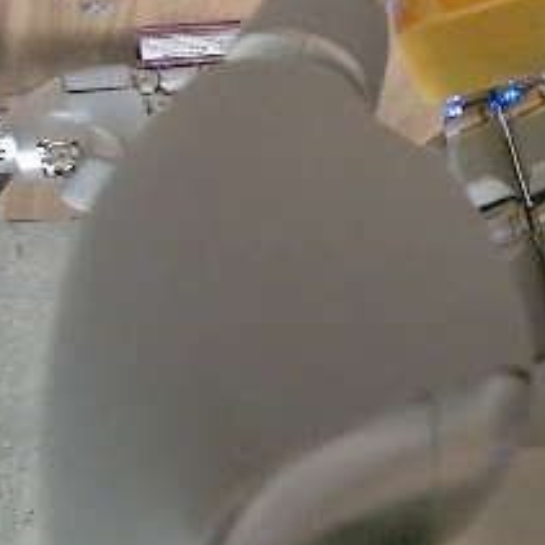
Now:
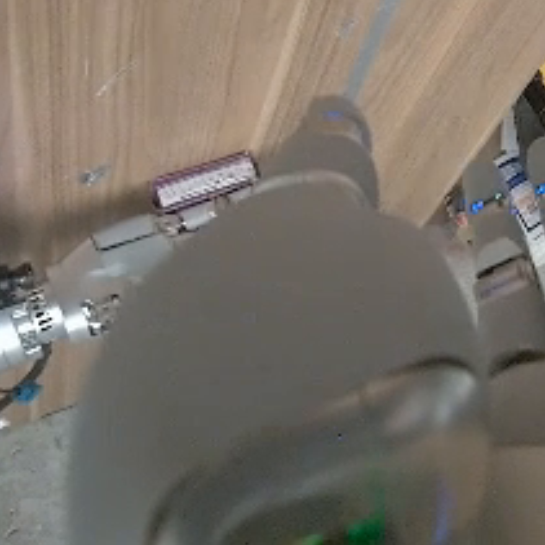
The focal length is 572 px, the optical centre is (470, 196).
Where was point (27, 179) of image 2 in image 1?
out of view
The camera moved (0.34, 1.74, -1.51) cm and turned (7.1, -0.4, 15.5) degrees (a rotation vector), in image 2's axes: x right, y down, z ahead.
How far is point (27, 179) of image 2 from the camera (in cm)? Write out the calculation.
Match in image 1: out of view, so can't triangulate
Depth ≈ 43.1 cm
